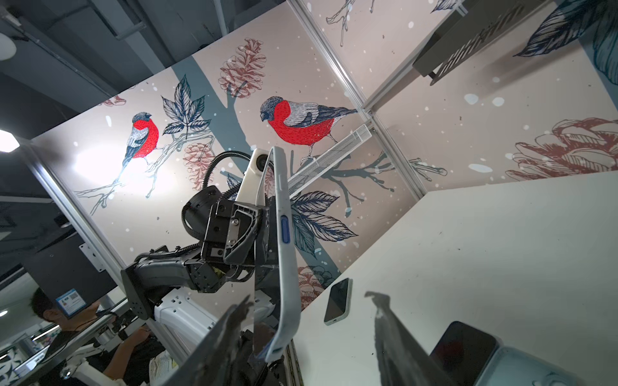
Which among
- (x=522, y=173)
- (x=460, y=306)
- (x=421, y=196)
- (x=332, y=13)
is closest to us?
(x=460, y=306)

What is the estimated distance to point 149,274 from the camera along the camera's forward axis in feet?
1.398

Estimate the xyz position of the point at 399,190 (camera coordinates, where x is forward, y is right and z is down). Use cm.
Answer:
(92.2, 39.0, 0.4)

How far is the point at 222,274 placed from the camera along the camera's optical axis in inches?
13.50

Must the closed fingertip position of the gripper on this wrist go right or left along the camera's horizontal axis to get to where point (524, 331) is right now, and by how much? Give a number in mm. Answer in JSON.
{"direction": "right", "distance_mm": 296}

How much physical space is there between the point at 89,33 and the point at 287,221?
133.28 inches

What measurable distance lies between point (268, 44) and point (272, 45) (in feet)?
0.051

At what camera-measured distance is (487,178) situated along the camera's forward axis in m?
0.651

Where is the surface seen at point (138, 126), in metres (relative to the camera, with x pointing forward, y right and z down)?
(0.744, -0.580, -0.203)

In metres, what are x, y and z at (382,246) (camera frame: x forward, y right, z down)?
(0.746, 0.254, 0.184)

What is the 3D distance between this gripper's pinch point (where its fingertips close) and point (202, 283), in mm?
316

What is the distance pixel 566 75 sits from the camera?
0.414 metres

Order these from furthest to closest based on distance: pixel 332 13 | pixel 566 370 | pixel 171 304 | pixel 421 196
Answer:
1. pixel 421 196
2. pixel 332 13
3. pixel 171 304
4. pixel 566 370

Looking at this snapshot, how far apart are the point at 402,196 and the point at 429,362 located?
66.5cm

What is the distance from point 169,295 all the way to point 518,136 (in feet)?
2.922

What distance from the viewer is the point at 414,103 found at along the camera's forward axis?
0.724 meters

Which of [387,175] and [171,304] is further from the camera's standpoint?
[387,175]

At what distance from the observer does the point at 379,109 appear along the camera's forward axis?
2.853ft

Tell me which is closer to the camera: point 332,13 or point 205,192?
point 205,192

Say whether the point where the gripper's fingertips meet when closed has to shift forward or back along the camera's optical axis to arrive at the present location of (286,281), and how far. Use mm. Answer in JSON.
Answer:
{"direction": "forward", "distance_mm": 23}

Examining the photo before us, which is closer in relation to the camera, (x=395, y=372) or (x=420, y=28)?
(x=395, y=372)

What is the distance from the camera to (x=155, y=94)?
0.764 m

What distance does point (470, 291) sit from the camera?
15.50 inches

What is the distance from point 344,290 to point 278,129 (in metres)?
0.581

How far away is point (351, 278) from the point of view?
701mm

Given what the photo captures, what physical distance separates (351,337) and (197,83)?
89.9 cm

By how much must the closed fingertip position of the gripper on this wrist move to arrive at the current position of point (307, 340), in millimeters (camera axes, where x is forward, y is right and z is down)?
(486, 1, 328)
